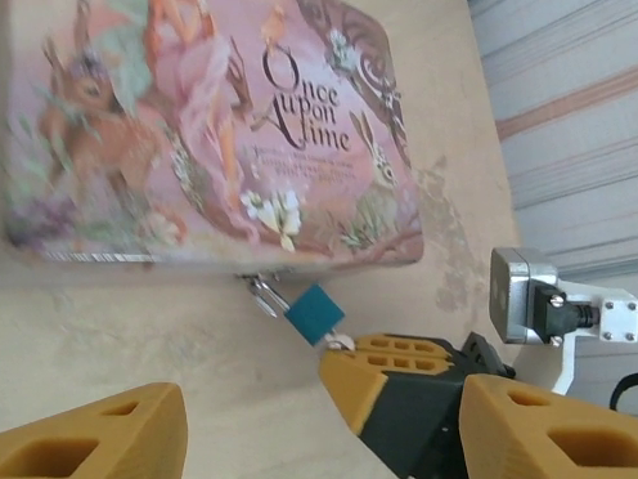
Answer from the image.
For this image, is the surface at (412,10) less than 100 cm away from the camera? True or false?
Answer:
true
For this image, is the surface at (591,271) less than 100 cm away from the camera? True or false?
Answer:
true
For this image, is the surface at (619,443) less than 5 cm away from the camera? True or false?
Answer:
false
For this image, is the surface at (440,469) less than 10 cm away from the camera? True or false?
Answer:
false
